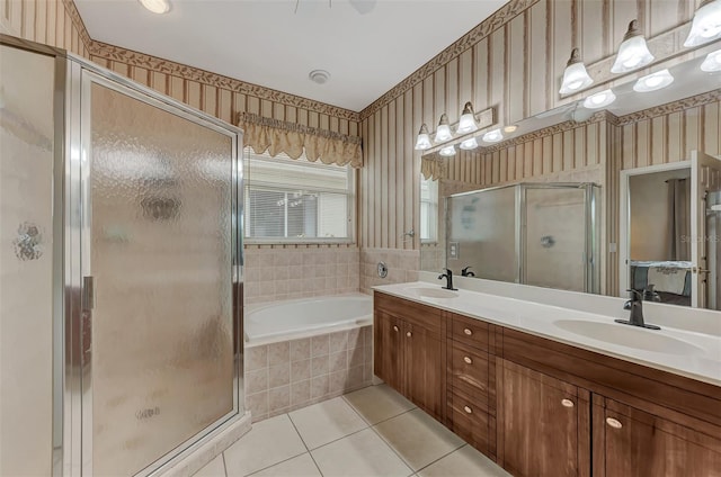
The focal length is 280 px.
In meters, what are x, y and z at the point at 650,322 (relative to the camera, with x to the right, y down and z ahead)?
(1.28, 0.37, 1.24)

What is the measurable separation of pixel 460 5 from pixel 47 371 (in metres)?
2.71

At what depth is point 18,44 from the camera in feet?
3.10

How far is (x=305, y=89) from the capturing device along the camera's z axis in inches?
108

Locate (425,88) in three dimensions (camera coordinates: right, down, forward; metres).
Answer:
(0.56, -1.30, 2.43)

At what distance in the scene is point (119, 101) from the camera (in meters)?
1.22

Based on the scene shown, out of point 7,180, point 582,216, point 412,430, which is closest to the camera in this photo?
point 7,180

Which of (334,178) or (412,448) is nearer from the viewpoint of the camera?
(412,448)

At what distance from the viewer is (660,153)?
123 centimetres

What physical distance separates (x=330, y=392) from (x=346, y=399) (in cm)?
13

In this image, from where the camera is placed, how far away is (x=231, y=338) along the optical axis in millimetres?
1796

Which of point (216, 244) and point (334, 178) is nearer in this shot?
point (216, 244)

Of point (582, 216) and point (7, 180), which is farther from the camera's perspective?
point (582, 216)

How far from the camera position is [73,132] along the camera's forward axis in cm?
106

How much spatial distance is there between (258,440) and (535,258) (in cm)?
199

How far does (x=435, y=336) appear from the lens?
65.3 inches

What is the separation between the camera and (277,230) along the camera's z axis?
2.90m

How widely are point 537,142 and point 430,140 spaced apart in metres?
0.88

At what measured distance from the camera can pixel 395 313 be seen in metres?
1.99

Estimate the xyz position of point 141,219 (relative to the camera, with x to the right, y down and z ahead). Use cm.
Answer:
(-102, -9, 132)

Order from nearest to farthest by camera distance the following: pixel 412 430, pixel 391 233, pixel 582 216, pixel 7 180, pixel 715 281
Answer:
pixel 7 180 → pixel 715 281 → pixel 582 216 → pixel 412 430 → pixel 391 233

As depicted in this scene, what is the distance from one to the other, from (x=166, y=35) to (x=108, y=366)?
2204 millimetres

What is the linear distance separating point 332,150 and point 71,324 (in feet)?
8.21
